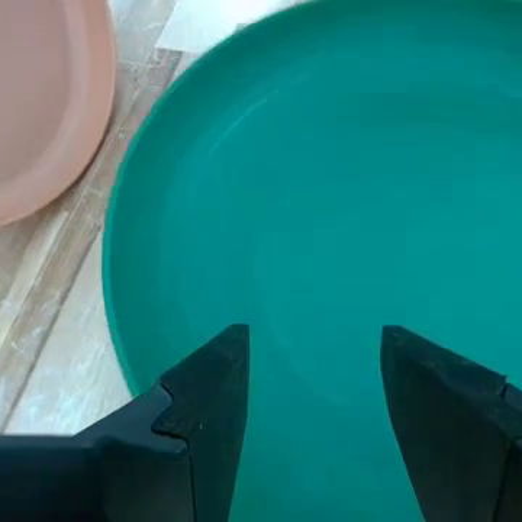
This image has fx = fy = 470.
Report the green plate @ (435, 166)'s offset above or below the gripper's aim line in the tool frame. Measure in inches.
up 1in
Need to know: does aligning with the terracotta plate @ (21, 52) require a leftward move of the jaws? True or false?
true
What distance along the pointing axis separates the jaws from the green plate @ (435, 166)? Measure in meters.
about 0.13m
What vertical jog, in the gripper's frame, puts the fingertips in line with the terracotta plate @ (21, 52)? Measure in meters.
up 0.08m
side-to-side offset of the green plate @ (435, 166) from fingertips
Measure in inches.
right 3in
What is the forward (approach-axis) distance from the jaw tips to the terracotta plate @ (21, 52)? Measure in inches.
about 6in
